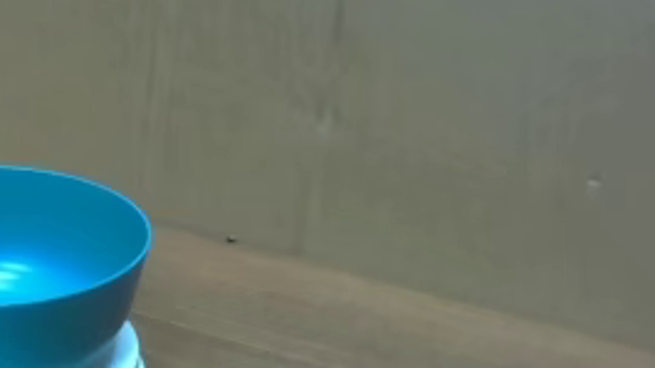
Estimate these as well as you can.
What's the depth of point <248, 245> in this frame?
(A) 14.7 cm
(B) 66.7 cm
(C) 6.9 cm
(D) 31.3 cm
B
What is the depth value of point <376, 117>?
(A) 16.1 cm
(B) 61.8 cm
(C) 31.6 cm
B
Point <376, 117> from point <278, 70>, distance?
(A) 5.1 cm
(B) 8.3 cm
B
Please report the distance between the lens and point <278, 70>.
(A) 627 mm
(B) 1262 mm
A
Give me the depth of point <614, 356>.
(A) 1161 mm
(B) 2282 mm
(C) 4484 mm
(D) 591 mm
D
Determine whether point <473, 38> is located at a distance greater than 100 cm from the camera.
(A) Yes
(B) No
B
